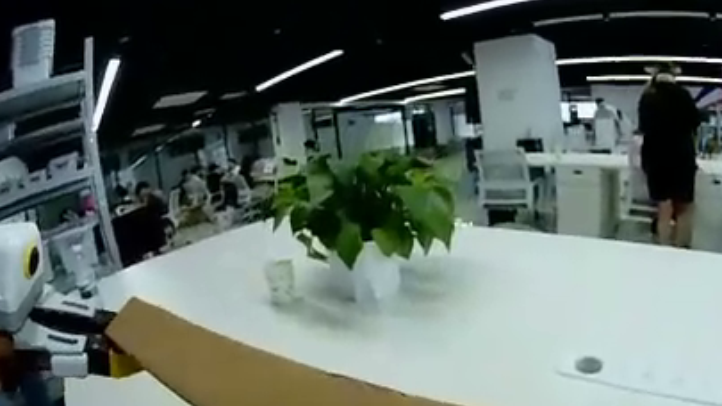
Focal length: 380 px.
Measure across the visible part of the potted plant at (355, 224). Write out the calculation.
Actual size ~ 27.3 cm
Opposite edges: (322, 261), (414, 159)
Size in the image = sqrt((414 - 322)**2 + (261 - 159)**2) = 137 px
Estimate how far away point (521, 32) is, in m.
4.79
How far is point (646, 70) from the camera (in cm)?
468.6
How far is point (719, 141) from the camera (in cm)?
368.9
